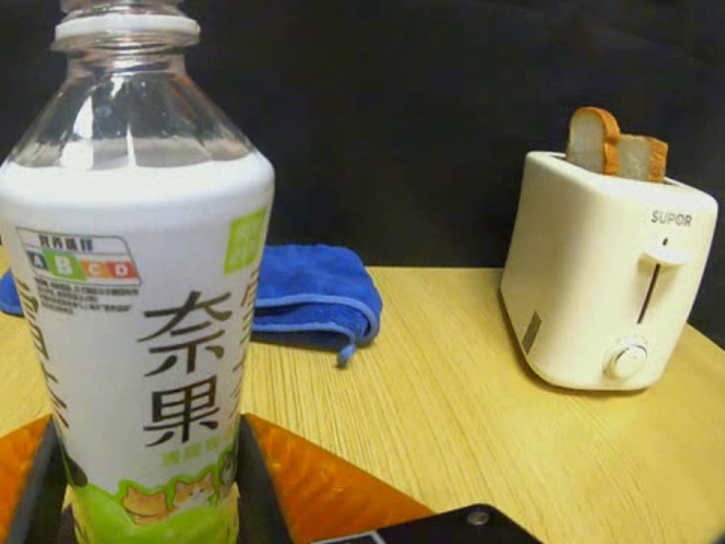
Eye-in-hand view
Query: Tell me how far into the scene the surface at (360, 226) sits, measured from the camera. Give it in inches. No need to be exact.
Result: about 19 in
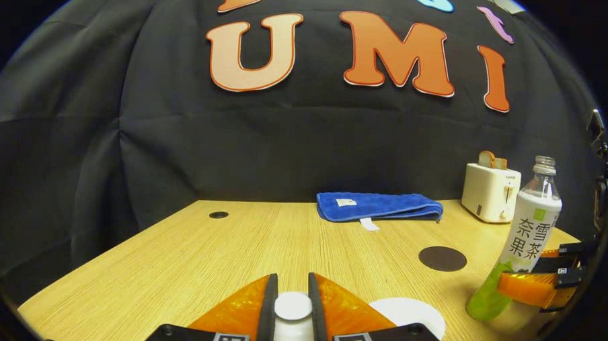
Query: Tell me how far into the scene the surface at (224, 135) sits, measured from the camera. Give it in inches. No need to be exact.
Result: about 25 in
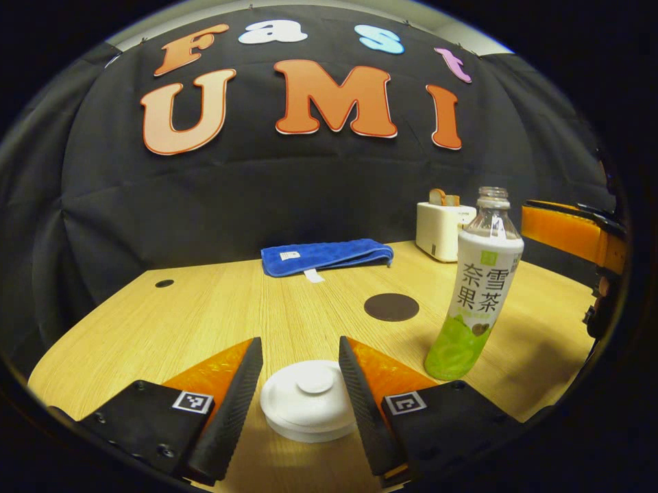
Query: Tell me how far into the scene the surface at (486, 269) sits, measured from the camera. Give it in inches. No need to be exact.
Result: about 5 in
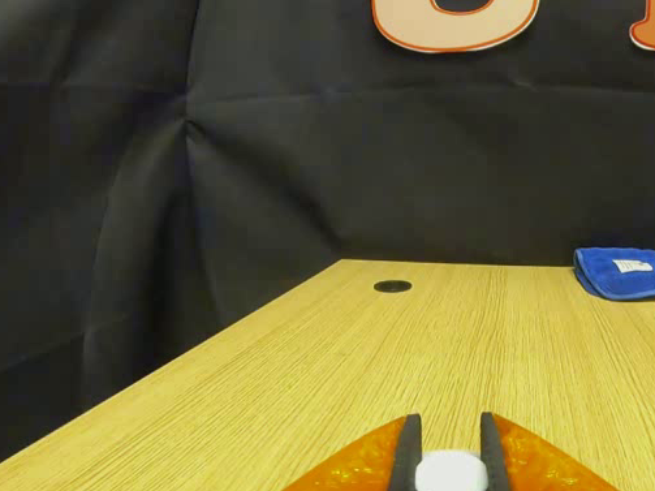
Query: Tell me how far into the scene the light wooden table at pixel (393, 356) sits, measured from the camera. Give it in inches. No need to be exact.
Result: about 15 in
